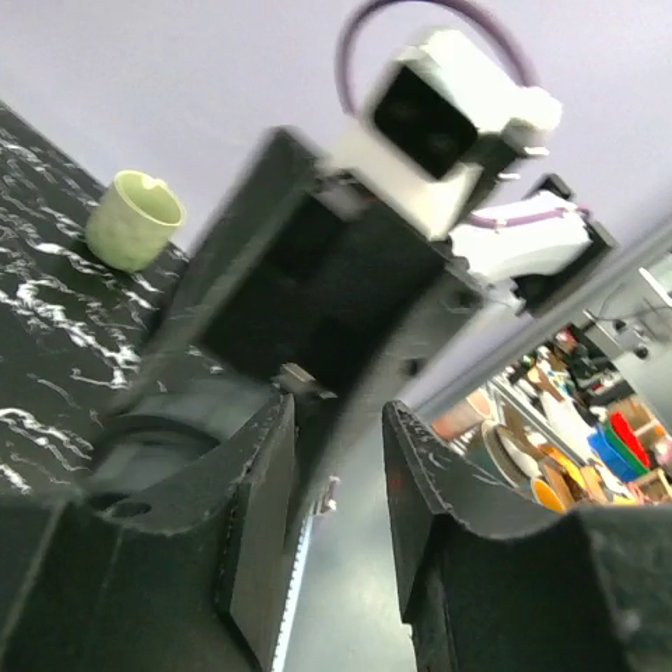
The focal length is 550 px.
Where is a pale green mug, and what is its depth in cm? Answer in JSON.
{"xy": [135, 220], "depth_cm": 59.8}
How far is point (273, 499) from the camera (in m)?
0.09
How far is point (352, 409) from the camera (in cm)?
19.4
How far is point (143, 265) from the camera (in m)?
0.66
